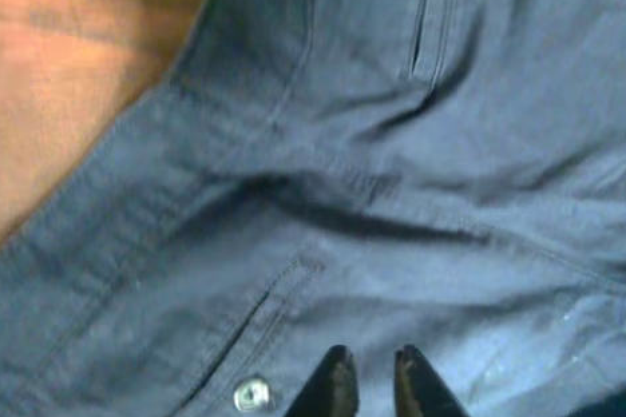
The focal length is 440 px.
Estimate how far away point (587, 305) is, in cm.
27.2
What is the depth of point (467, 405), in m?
0.26
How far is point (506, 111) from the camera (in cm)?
22.8
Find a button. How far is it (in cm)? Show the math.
Pixel: (253, 393)
Edges: (233, 394), (272, 394)
Size in pixels = 272 - 233 = 39 px
True size ≈ 1.9 cm
Distance from the camera = focal length × true size / size in pixels = 440 × 1.9 / 39 = 21.4 cm
